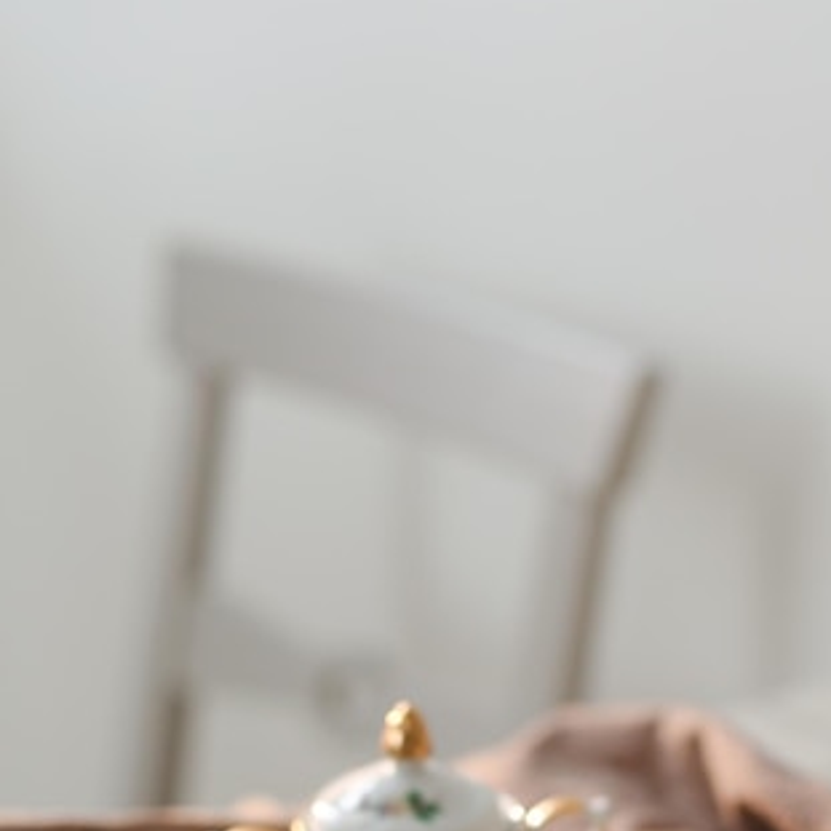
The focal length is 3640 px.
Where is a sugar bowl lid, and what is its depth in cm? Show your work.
Pixel: (404, 805)
Edge pixels: (308, 810), (503, 800)
Size in the image = √((503 − 308)² + (810 − 800)²) = 195 px
Actual size ≈ 7.5 cm
Depth = focal length × actual size ÷ size in the image = 3640 × 7.5 ÷ 195 = 140.0 cm
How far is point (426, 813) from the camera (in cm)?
140.3
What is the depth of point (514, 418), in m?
2.00
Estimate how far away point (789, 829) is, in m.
1.52
